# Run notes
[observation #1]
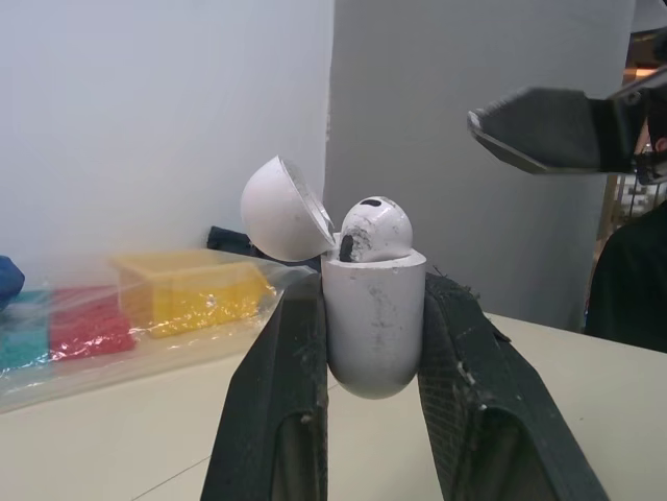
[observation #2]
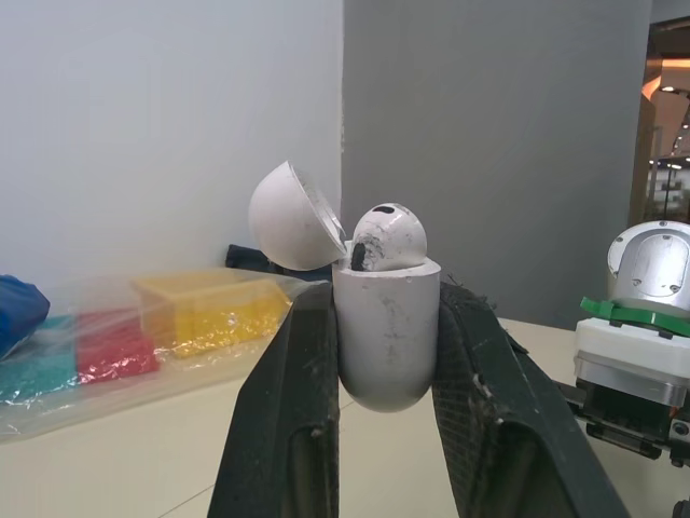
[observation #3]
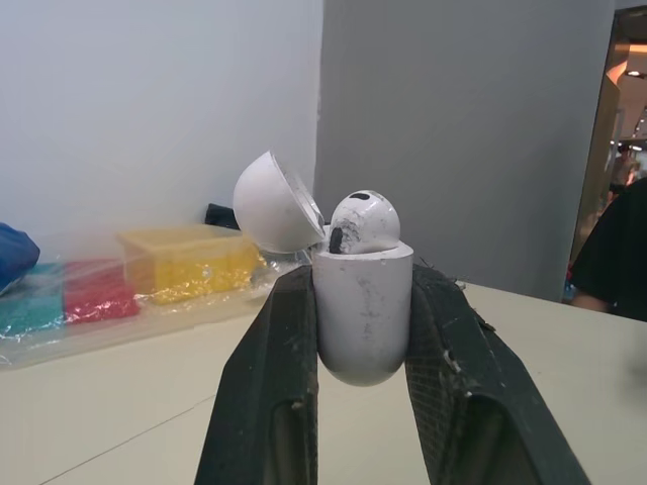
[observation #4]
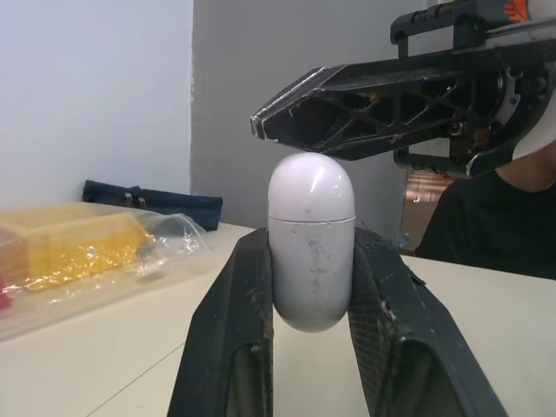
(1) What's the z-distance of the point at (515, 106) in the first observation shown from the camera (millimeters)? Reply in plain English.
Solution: It's about 128 millimetres away.
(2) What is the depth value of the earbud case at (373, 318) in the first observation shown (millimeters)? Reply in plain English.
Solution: About 75 millimetres.
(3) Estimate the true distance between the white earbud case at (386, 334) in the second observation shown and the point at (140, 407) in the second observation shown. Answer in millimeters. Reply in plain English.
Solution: That's roughly 364 millimetres.
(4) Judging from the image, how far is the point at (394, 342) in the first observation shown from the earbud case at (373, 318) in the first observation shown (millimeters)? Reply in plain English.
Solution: About 6 millimetres.
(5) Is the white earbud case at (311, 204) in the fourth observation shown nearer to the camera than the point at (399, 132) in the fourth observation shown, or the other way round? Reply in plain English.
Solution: The white earbud case at (311, 204) in the fourth observation shown.
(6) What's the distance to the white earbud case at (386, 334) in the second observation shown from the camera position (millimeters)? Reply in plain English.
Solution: 75 millimetres.
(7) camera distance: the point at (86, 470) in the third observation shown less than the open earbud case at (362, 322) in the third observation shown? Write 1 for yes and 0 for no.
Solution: 0
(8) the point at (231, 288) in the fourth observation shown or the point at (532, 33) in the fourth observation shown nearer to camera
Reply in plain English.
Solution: Looks like the point at (231, 288) in the fourth observation shown.
